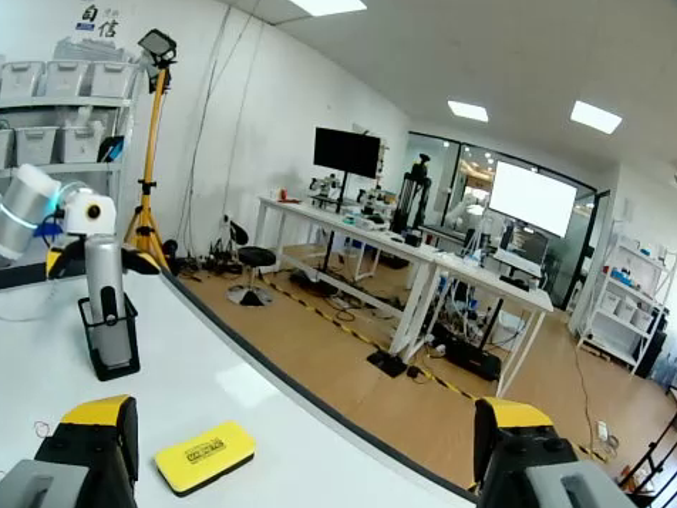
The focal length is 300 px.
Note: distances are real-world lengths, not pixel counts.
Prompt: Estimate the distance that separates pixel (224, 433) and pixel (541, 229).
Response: approximately 2.11 meters

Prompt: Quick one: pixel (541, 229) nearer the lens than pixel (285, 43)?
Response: yes

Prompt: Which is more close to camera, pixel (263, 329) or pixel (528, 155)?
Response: pixel (263, 329)

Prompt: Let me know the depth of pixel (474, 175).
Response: approximately 5.35 meters

